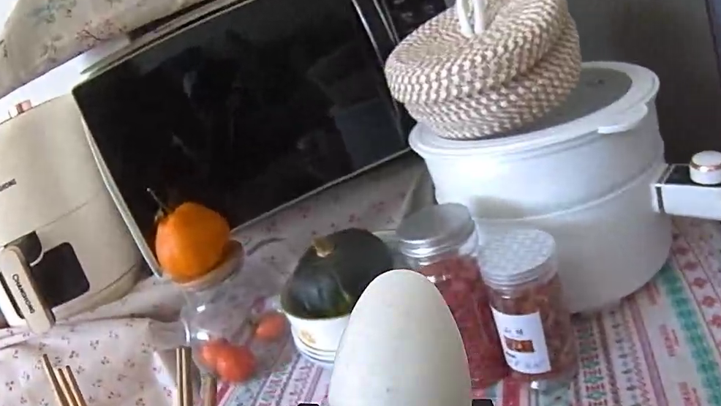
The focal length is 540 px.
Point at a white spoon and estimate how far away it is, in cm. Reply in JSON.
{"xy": [398, 393], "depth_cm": 9.9}
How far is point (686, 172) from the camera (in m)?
0.411
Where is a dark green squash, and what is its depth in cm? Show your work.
Pixel: (333, 271)
Edges: (294, 315), (372, 234)
Size in pixels = sqrt((372 - 294)^2 + (315 - 234)^2) = 112 px
Actual size: about 10.8 cm
Depth = focal length * actual size / size in pixels = 540 * 10.8 / 112 = 52.1 cm
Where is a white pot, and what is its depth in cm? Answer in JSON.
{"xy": [585, 175], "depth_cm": 39.4}
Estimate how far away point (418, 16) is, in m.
0.600
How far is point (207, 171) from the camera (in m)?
0.596
